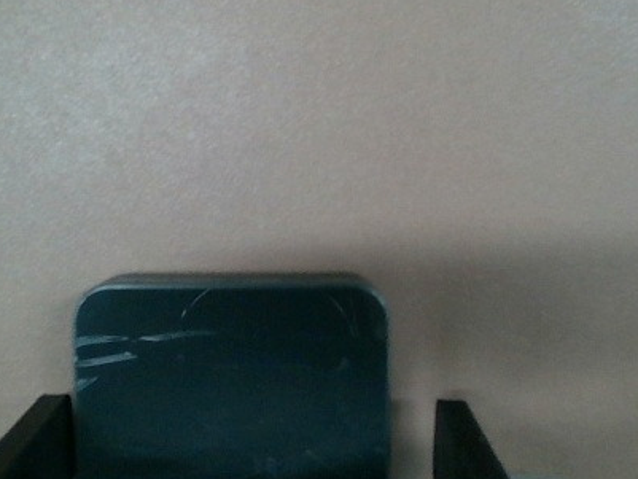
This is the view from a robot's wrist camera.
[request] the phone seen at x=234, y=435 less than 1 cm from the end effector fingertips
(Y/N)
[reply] N
